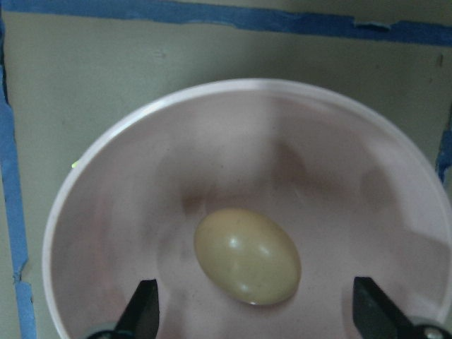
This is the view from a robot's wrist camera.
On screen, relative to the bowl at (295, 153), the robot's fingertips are lower.
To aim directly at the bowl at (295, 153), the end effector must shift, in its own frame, up.
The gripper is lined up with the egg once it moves 3 millimetres left and 19 millimetres up.
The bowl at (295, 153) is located 70 millimetres from the end effector's fingertips.
